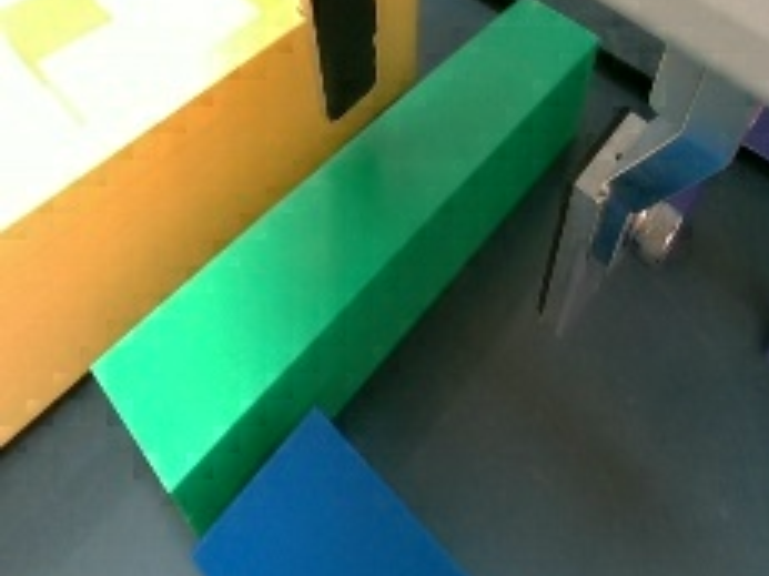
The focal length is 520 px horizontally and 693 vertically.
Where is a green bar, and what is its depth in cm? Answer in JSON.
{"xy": [301, 307], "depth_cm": 14.1}
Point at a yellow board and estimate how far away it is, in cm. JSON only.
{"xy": [161, 81], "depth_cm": 15.8}
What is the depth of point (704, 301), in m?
0.196
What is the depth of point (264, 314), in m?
0.140
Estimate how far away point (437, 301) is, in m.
0.191
